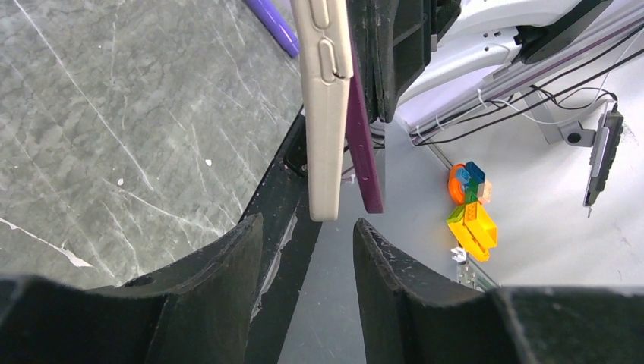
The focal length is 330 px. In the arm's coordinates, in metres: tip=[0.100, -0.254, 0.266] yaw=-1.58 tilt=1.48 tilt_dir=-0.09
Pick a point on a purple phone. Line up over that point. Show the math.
Purple phone: pixel (363, 152)
Spot straight below the gripper: (307, 222)
Offset right in the picture ≈ -0.016 m (measured in the arm's xy plane; from this camera angle, the point appears right of the landing spot)
Offset up in the picture ≈ 0.003 m
Picture right, in the arm's axes = (cos(yaw), sin(yaw)) = (cos(-1.58), sin(-1.58)) = (-0.009, -1.000)
Picture up, in the arm's axes = (-sin(yaw), cos(yaw)) = (1.000, -0.009)
Move = offset right × picture right + offset up × picture up = -0.016 × (-0.009, -1.000) + 0.003 × (1.000, -0.009) = (0.003, 0.016) m
Target = tip + move = (0.100, -0.254) + (0.003, 0.016) = (0.103, -0.238) m
Distance to move = √(0.003² + 0.016²) = 0.016 m
Lined up to begin with (within 0.02 m)? 0.016 < 0.02, so yes
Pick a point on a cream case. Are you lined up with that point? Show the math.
Cream case: pixel (325, 113)
Spot straight below the gripper: (307, 222)
Offset right in the picture ≈ -0.039 m (measured in the arm's xy plane; from this camera angle, the point appears right of the landing spot)
Offset up in the picture ≈ 0.002 m
Picture right, in the arm's axes = (cos(yaw), sin(yaw)) = (cos(-1.58), sin(-1.58)) = (-0.009, -1.000)
Picture up, in the arm's axes = (-sin(yaw), cos(yaw)) = (1.000, -0.009)
Move = offset right × picture right + offset up × picture up = -0.039 × (-0.009, -1.000) + 0.002 × (1.000, -0.009) = (0.002, 0.039) m
Target = tip + move = (0.100, -0.254) + (0.002, 0.039) = (0.102, -0.215) m
Distance to move = √(0.002² + 0.039²) = 0.039 m
Lined up (within 0.02 m)? 0.039 ≥ 0.02, so no
